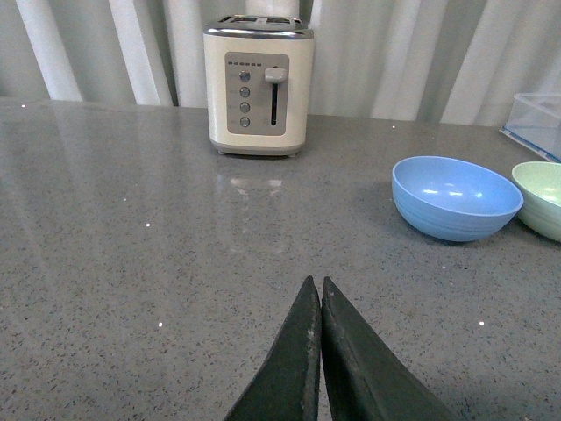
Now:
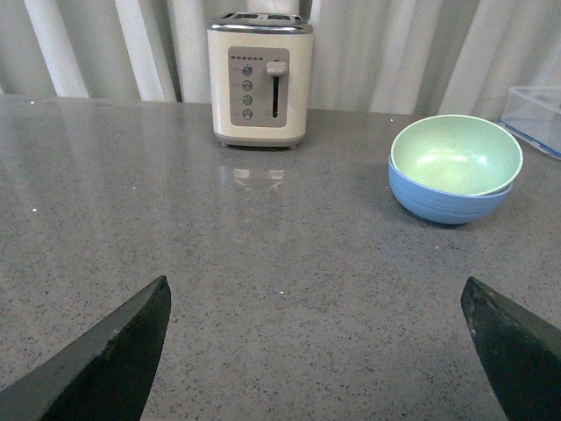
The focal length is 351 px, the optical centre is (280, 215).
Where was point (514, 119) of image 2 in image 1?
[519, 127]
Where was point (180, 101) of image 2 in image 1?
[176, 105]
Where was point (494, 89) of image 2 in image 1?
[499, 95]
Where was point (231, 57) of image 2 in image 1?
[228, 63]
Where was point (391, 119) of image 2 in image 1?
[393, 126]
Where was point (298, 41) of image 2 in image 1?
[298, 47]
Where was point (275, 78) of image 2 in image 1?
[274, 85]
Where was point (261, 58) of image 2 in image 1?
[259, 64]
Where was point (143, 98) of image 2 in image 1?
[138, 102]
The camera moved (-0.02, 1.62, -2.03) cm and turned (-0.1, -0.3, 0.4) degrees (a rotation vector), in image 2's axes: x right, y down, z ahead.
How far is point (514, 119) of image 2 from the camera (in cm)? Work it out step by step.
Match in image 1: (519, 127)
Lens distortion: small
Corrected for the turn = (519, 127) rotated by (0.1, 0.3, -0.4) degrees = (521, 124)
Disparity in x = 521 − 514 = 7 px, too small to triangulate
Estimated depth ≈ 68.0 cm
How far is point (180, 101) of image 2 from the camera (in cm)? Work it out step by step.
Match in image 1: (176, 105)
Lens distortion: small
Corrected for the turn = (176, 105) rotated by (0.1, 0.3, -0.4) degrees = (177, 105)
Disparity in y = 105 − 101 = 4 px, too small to triangulate
Estimated depth ≈ 80.7 cm
